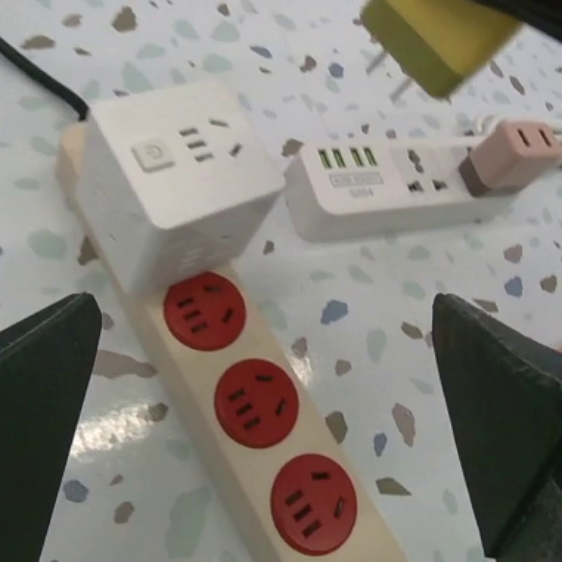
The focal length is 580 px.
If a pointer moved straight across the picture from left to right, would it pass the power strip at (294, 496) before the yellow plug?
Yes
With only leftward moves allowed in the camera's view, which of the power strip or the yellow plug should be moved to close the gap between them?
The yellow plug
If the photo were flipped upside down, which of the power strip or the yellow plug would end up nearer the bottom edge?
The yellow plug
